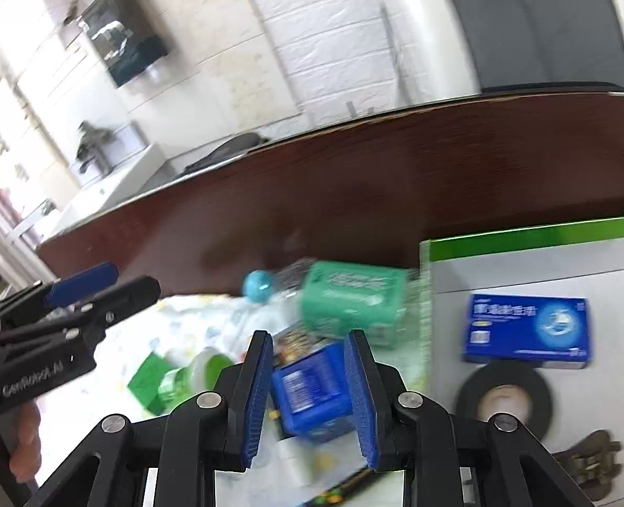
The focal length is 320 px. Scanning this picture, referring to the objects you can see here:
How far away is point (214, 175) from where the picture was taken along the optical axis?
233 mm

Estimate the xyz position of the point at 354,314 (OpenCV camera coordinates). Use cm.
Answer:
(3.0, 4.3, 22.4)

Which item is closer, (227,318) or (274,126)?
(227,318)

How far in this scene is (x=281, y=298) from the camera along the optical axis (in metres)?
0.254

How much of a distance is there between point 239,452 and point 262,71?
0.745 metres

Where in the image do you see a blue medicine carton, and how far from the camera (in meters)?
[527, 330], 0.193 meters

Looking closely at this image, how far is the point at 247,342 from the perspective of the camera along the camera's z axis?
312 millimetres

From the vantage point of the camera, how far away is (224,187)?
0.241 m

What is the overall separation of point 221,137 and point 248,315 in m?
0.602

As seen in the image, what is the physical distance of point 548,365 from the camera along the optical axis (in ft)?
0.591

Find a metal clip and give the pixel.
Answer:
[591,464]

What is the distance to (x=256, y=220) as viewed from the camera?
0.259 m

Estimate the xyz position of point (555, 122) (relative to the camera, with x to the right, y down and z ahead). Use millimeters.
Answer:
(154, -83, 148)

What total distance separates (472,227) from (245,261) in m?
0.200

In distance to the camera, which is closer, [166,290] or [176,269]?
[176,269]

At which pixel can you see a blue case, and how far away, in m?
[312,391], 0.197 m

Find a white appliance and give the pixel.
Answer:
[530, 21]

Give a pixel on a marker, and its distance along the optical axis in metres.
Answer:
[321,504], 0.169 metres

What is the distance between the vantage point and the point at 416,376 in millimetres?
227

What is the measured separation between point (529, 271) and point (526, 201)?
65mm

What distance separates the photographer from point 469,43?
0.167 meters

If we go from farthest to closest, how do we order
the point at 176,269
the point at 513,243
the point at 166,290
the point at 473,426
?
the point at 166,290
the point at 176,269
the point at 513,243
the point at 473,426

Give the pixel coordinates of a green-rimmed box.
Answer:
[546, 234]
